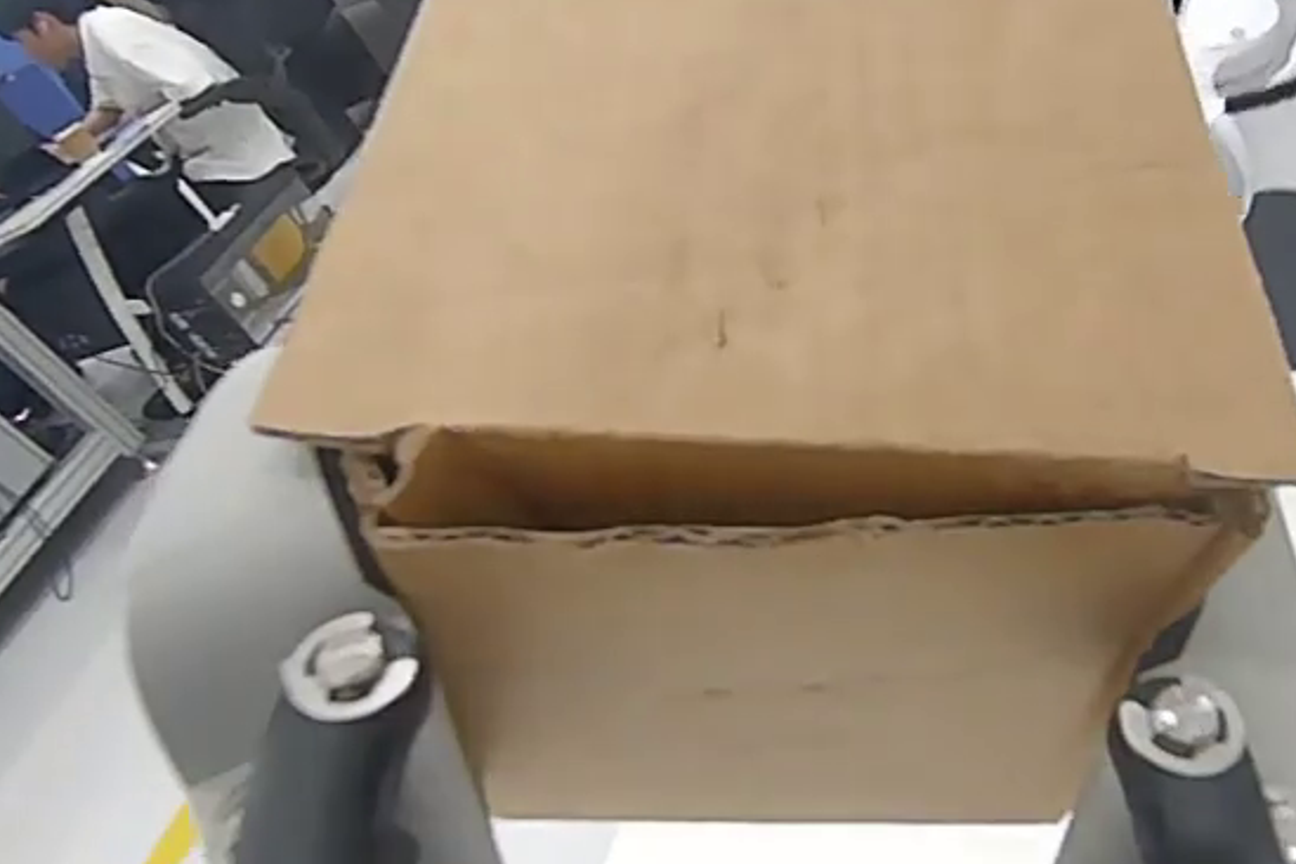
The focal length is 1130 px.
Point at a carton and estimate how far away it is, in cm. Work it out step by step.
Position in the image: (768, 282)
Endpoints: (278, 356), (1288, 368)
Size in pixels = sqrt((1288 - 278)**2 + (368 - 356)**2) = 1010 px
Real size ~ 8.4 cm
Distance = focal length * real size / size in pixels = 1130 * 8.4 / 1010 = 9.4 cm
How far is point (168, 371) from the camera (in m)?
3.152
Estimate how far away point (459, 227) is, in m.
0.101
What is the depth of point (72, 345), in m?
3.150
